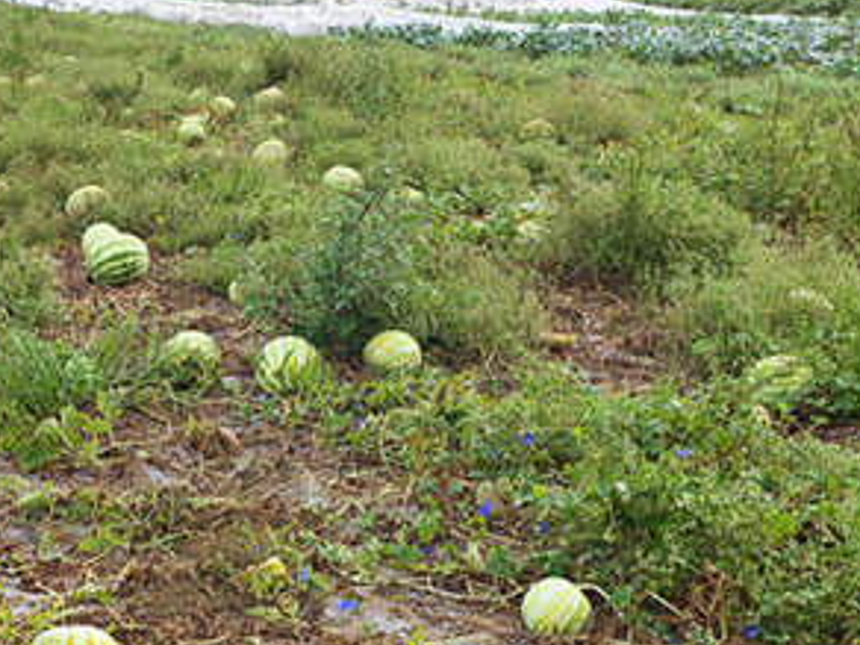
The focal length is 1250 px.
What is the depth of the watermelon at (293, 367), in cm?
546.5
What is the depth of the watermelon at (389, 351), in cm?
553.1
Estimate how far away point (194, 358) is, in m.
5.55
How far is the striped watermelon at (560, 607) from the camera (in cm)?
381.2
